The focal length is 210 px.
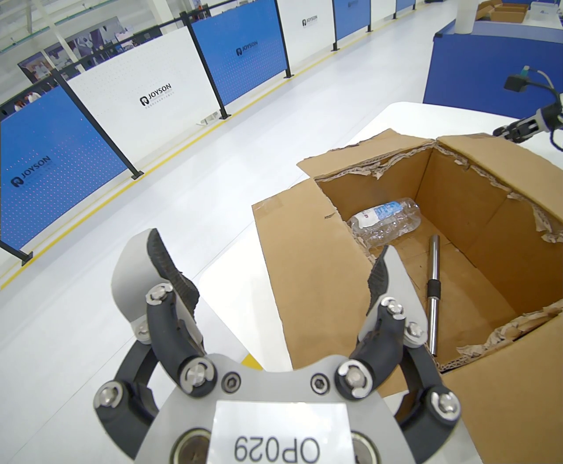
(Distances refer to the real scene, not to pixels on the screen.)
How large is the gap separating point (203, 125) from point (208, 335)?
264.4 centimetres

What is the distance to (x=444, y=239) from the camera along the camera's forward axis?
1.300 ft

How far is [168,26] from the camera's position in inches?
81.60

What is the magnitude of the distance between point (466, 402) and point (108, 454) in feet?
4.694

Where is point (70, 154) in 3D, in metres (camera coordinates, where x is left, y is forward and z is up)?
(1.908, 1.887, 0.767)

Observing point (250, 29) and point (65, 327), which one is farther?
point (250, 29)

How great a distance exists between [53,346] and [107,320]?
1.379ft

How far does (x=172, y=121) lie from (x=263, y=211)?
2667mm

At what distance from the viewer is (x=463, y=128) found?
60.5cm

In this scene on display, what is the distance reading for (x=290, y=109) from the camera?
8.067 ft

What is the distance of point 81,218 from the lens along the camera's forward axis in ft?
7.033

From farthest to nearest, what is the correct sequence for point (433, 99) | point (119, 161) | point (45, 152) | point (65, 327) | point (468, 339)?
point (119, 161) → point (45, 152) → point (65, 327) → point (433, 99) → point (468, 339)

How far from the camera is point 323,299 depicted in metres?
0.225

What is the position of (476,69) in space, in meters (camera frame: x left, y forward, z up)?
(-0.812, 0.741, 0.652)

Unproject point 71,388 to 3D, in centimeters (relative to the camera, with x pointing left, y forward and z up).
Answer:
(111.3, 106.4, -85.8)

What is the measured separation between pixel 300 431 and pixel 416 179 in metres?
0.468

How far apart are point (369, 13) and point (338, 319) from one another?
18.639ft

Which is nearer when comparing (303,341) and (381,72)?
(303,341)

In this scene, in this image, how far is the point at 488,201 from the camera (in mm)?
291

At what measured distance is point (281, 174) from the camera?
1.726m

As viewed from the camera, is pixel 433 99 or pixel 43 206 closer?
pixel 433 99

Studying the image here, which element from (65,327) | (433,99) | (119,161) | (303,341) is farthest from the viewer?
(119,161)

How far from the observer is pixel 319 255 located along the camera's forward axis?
0.849 ft
